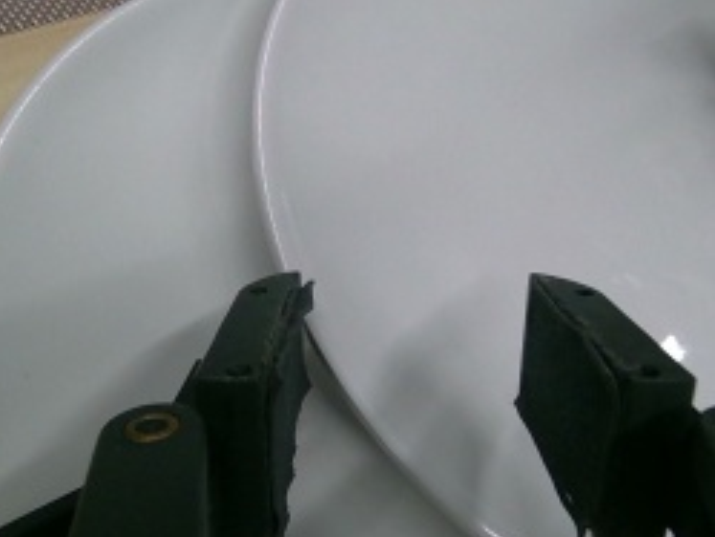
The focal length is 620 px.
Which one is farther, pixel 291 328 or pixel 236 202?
pixel 236 202

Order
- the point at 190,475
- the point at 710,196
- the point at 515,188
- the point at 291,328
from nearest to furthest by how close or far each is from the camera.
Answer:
the point at 190,475 → the point at 291,328 → the point at 515,188 → the point at 710,196

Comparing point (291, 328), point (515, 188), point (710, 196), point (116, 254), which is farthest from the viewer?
point (710, 196)

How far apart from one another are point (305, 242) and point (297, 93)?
0.137ft

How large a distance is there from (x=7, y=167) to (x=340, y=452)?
79 millimetres

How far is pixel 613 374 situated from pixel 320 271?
5.8cm

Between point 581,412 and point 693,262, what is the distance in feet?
0.405

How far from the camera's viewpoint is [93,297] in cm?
10.4

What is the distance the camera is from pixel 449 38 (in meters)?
0.175

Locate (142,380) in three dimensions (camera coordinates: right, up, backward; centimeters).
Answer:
(-3.3, -1.7, -9.6)

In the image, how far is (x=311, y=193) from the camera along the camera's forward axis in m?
0.129

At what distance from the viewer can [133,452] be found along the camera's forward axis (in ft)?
0.206

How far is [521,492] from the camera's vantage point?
97mm

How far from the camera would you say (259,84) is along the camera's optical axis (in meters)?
0.138

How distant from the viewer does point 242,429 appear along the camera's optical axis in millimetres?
70

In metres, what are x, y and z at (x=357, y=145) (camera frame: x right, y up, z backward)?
(0.000, 0.028, -0.145)

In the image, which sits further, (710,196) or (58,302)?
(710,196)

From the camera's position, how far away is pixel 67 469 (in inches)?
3.40

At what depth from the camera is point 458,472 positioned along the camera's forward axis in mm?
96

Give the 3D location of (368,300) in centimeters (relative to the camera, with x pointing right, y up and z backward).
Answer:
(0.2, -0.6, -11.8)

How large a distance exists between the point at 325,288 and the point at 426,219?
1.63 inches

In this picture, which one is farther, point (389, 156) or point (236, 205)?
point (389, 156)

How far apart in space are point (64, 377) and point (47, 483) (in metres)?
0.016
